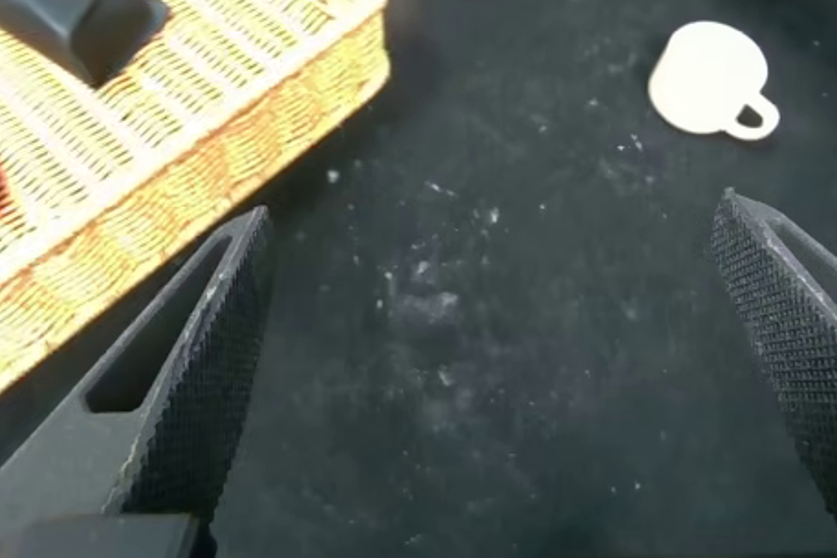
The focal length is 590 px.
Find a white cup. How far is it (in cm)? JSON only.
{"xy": [707, 79], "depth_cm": 33.1}
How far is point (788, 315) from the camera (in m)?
0.094
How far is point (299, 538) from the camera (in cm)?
24.8
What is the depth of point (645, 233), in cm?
32.3
